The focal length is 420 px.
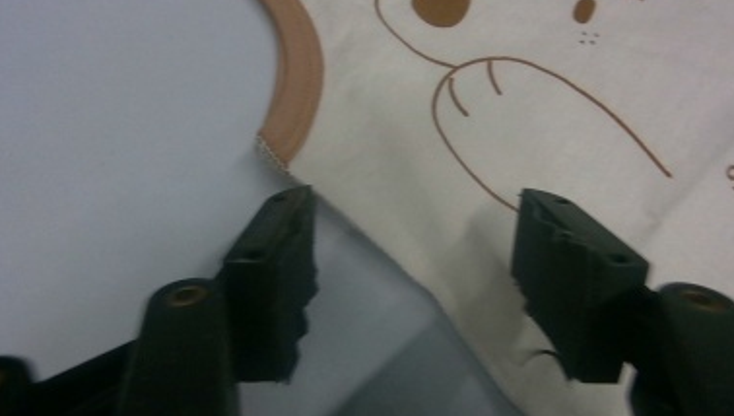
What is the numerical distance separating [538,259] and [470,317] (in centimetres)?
2.9

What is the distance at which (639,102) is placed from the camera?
130 millimetres

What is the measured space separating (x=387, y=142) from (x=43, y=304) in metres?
0.101

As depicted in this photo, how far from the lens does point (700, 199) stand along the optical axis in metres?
0.115

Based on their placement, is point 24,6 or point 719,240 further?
point 24,6

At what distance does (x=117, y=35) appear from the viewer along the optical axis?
0.147 m

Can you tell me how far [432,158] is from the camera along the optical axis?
123mm

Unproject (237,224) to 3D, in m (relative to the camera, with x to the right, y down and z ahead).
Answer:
(-0.035, 0.005, 0.117)

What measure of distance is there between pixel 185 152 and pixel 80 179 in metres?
0.031

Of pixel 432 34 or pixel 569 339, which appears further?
pixel 432 34

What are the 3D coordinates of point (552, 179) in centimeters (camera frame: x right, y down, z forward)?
(5.3, -0.8, 11.9)

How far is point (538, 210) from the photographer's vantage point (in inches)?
3.33

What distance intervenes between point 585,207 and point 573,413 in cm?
5.3

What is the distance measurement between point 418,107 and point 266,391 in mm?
90

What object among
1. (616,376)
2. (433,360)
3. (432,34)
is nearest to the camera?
(616,376)

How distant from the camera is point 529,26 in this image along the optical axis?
144 mm

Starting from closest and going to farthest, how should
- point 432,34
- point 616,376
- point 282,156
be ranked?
point 616,376 → point 282,156 → point 432,34

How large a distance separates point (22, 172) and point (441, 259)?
4.90 inches

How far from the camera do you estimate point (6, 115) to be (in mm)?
134

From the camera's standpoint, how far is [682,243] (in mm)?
110

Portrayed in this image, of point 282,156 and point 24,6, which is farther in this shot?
point 24,6

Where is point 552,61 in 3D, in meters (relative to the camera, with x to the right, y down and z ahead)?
(0.061, -0.048, 0.137)

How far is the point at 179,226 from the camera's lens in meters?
0.117
